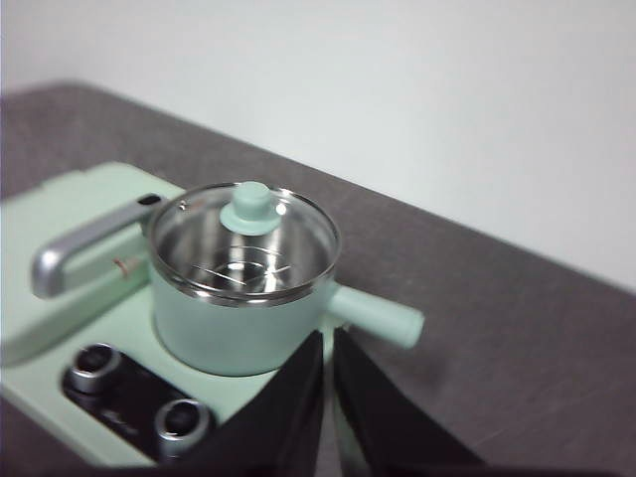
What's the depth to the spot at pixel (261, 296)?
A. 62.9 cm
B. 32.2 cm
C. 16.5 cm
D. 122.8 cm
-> B.
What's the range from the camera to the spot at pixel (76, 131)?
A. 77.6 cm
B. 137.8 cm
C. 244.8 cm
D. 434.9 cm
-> A.
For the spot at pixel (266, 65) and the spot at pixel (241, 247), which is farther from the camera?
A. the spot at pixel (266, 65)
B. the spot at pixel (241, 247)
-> A.
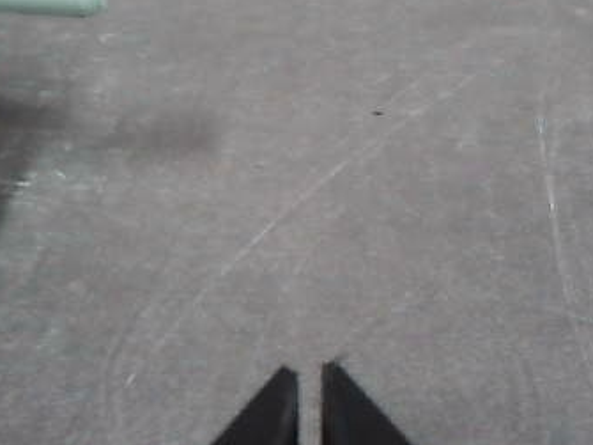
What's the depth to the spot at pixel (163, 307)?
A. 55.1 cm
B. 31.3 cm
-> B.
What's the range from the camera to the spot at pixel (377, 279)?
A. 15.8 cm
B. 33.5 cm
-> B.
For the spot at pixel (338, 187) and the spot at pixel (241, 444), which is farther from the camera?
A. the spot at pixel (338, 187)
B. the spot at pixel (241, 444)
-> A.
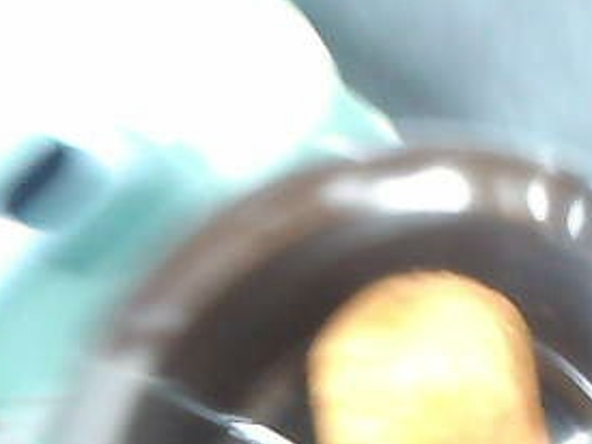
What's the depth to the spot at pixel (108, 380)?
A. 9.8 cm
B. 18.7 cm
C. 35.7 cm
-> B.
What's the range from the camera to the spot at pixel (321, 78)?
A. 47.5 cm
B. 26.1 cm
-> B.
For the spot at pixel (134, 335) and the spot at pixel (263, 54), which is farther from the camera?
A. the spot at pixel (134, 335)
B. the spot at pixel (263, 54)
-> B.
